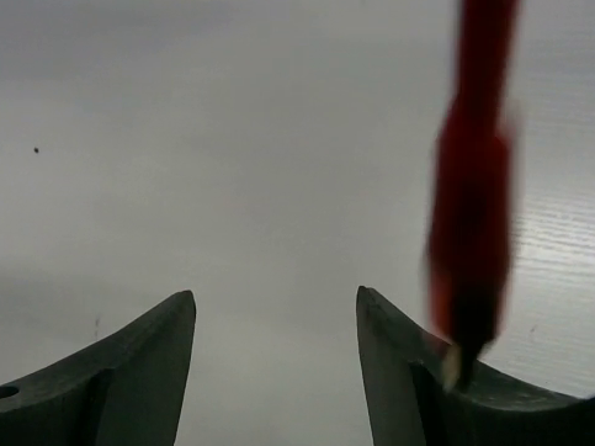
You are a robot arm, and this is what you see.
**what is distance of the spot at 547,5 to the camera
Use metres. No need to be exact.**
0.28 metres.

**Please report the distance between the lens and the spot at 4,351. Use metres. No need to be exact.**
0.31 metres.

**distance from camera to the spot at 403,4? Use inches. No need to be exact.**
12 inches.

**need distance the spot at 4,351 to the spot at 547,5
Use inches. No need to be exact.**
15 inches.

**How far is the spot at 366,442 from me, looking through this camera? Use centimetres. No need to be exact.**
24 centimetres.

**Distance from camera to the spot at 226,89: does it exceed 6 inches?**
Yes.

